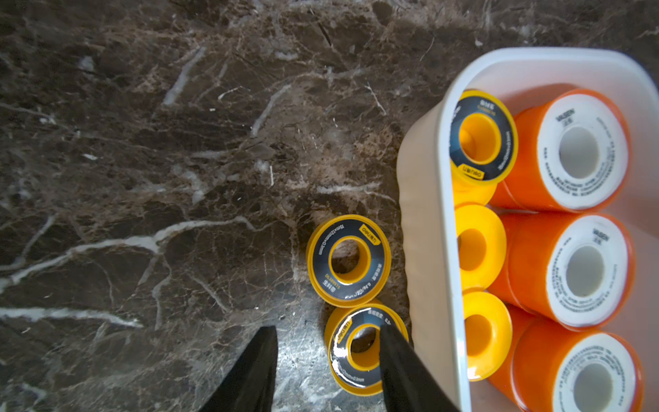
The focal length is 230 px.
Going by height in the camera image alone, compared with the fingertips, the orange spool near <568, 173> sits higher.
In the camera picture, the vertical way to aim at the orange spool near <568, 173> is up.
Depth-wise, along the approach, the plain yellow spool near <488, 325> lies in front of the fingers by 46 mm.
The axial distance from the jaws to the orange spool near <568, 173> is 78 mm.
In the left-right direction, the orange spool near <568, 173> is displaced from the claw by 156 mm to the right.
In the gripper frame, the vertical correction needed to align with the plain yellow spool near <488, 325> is 54 mm down.
